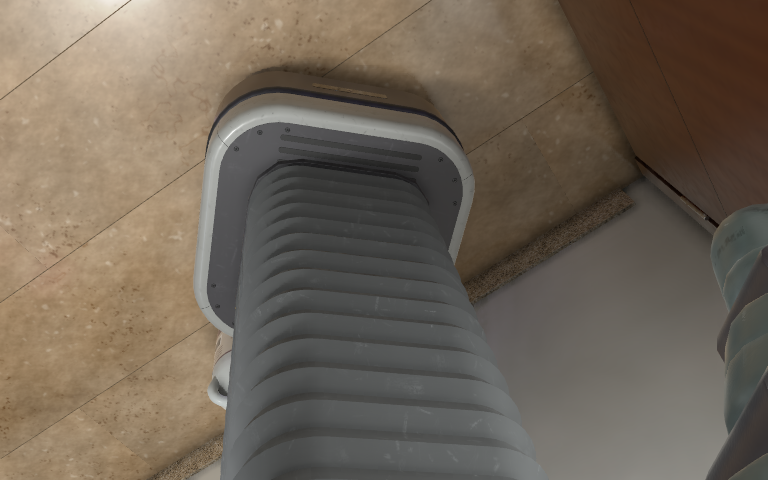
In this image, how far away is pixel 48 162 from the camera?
4.596ft

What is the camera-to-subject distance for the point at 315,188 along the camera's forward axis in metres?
1.121

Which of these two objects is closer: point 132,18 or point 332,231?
point 332,231

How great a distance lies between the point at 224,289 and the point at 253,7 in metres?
0.522

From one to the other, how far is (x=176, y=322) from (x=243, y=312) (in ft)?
2.592

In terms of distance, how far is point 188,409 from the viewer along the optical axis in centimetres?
173.2

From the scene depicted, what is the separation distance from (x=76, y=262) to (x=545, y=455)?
102.5 centimetres

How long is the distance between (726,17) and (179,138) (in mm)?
1015

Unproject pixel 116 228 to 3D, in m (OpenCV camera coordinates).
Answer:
(-0.558, -0.024, 1.485)

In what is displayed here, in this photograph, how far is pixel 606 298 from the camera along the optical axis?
1376 millimetres

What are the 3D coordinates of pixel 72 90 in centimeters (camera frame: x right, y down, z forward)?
(-58.7, -28.2, 134.2)

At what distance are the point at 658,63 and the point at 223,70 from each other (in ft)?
2.560

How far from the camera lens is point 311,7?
1.328 metres

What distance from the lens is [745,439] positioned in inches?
3.30

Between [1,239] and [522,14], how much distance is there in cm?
114.6

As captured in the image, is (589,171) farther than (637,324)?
Yes

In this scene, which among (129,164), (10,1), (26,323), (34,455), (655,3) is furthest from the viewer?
(34,455)

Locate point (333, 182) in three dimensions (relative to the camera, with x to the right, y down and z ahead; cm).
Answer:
(-8.1, -9.2, 113.7)

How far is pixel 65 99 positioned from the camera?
1348mm

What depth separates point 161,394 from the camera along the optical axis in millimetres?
1700

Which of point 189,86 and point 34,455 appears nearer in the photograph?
point 189,86

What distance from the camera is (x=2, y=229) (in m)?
1.454

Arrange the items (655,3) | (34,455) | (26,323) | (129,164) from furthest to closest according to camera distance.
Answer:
(34,455) → (26,323) → (129,164) → (655,3)
